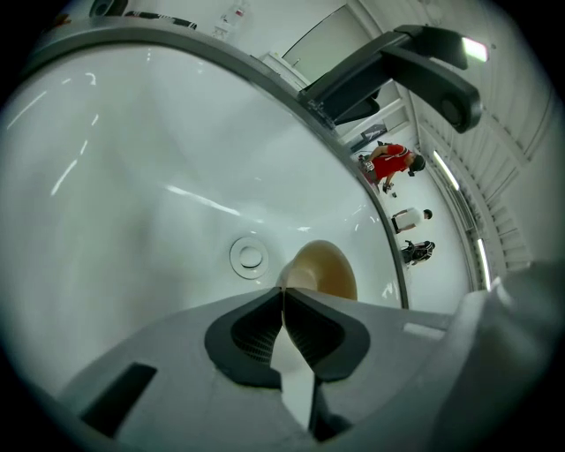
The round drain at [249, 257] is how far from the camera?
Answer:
172 millimeters.
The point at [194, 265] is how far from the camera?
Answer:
129 millimeters.
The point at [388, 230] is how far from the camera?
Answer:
231 millimeters.
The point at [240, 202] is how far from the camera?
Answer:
167 millimeters.
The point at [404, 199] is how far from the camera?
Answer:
3286 millimeters.
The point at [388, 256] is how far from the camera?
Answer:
213 millimeters.
